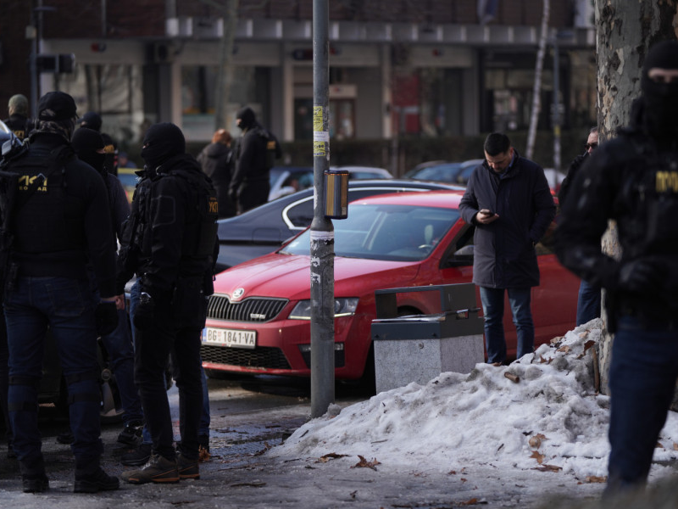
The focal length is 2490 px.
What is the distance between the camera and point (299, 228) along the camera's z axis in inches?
978

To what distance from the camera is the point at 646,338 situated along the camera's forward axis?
8.14m

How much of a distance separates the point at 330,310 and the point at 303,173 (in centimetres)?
3158

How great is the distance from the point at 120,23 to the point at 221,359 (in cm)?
5151

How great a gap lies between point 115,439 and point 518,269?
3.44 metres

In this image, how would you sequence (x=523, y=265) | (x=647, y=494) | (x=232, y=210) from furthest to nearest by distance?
(x=232, y=210) → (x=523, y=265) → (x=647, y=494)

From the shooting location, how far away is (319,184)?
16.0 metres

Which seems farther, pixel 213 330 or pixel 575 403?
pixel 213 330

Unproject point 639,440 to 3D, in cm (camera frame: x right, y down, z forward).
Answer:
(98, 60, 810)

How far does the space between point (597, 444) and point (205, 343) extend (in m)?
7.18

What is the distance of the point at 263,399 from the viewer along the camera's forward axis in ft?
63.1

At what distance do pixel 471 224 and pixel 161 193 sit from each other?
20.1ft

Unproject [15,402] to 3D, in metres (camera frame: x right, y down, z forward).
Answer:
(-1.64, 0.75, 12.69)

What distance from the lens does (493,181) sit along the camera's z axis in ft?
60.0

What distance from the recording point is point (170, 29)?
70720 mm

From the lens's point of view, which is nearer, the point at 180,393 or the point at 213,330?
the point at 180,393

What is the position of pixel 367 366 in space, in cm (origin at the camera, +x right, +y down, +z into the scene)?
(22, 85, 1898)

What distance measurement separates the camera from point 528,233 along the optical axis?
18.2m

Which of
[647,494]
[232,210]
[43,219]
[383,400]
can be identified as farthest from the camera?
[232,210]

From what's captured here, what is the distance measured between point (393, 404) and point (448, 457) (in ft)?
5.14

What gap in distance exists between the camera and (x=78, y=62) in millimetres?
71175

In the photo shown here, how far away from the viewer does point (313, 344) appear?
16.1m

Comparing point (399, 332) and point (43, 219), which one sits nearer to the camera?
point (43, 219)
